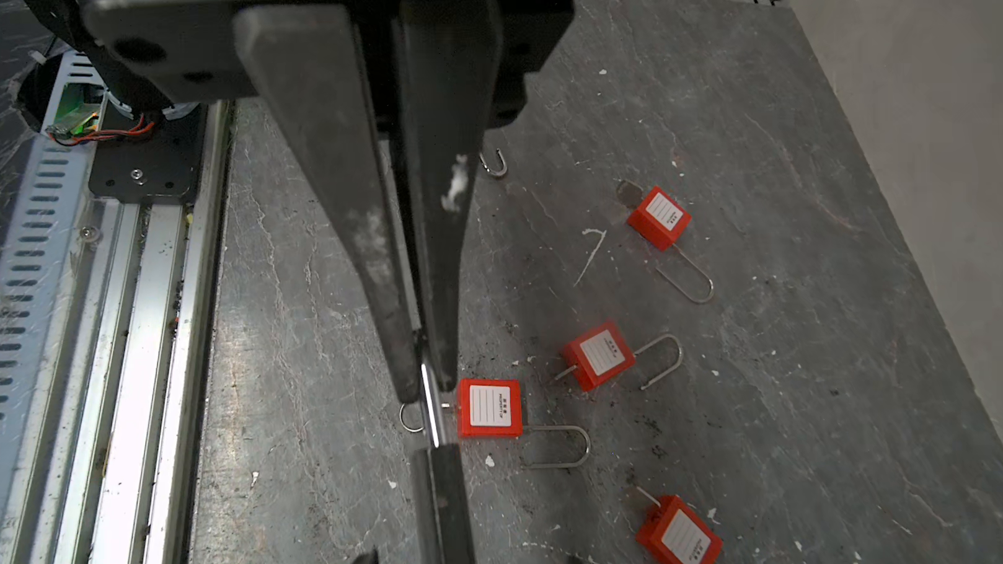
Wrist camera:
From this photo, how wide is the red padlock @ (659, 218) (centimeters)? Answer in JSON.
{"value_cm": 5}

